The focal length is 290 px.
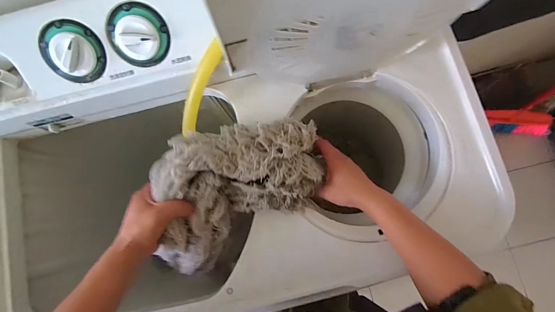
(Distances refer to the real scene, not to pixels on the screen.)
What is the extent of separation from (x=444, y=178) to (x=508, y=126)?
4.084 ft

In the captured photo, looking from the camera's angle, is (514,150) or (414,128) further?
(514,150)

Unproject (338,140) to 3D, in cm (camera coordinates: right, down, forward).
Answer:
(17.1, -4.3, 80.7)

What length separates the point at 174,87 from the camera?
0.46 meters

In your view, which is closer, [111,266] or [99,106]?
[111,266]

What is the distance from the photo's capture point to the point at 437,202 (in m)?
0.42

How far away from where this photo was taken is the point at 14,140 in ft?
1.63

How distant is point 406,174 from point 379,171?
0.26m

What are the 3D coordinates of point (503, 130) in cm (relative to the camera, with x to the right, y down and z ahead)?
(106.1, -12.2, 134.4)

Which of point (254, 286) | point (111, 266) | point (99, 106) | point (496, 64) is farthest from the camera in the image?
point (496, 64)

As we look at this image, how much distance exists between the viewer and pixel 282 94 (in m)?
0.45

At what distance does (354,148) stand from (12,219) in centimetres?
73.2

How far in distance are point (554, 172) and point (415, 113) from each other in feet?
4.60

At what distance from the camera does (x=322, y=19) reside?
0.30m

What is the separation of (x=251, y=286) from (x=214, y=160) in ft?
0.65

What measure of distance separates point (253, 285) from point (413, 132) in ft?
1.19

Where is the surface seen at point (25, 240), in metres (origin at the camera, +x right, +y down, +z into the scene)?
(-0.418, 0.140, 0.476)

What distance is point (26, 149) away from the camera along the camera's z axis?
0.52 m

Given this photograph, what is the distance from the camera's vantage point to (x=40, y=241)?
500 mm

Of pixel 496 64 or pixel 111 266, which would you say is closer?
pixel 111 266

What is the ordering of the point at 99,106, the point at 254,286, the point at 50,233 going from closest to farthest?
the point at 254,286 → the point at 99,106 → the point at 50,233

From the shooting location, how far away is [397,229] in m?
0.36

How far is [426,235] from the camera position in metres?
0.34
